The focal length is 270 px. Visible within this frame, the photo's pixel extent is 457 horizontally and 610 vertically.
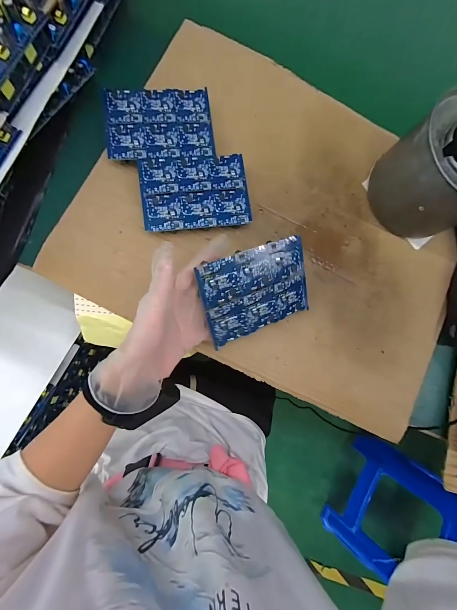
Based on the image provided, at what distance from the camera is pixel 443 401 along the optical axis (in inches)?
14.92

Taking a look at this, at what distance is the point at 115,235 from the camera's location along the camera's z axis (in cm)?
34.4

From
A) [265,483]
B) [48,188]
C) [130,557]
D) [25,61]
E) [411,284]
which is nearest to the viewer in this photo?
[130,557]

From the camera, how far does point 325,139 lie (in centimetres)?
38.9

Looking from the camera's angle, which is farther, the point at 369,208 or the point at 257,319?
the point at 369,208

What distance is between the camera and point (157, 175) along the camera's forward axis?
0.34 metres

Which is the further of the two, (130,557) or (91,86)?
(91,86)

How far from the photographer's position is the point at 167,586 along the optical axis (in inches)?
9.20

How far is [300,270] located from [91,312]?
0.871 ft

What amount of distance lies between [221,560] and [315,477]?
1.04 metres

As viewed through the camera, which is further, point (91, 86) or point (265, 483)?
point (265, 483)

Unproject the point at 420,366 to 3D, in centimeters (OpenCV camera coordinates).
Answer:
(26.5, 8.5, 37.7)

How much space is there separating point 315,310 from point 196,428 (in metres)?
0.29

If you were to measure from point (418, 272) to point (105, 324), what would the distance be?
437 millimetres

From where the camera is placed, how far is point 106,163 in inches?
13.84

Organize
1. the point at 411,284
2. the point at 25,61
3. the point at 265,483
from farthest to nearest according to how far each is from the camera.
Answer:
the point at 265,483 → the point at 411,284 → the point at 25,61

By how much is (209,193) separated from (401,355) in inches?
13.28

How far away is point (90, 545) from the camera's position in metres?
0.22

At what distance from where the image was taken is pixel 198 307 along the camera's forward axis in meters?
0.30

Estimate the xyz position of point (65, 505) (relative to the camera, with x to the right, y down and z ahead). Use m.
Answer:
(-0.168, 0.207, 0.282)

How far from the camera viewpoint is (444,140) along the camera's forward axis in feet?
1.01

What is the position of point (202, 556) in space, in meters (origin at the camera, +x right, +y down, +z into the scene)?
(-0.023, 0.218, 0.236)

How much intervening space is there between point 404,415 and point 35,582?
1.356ft
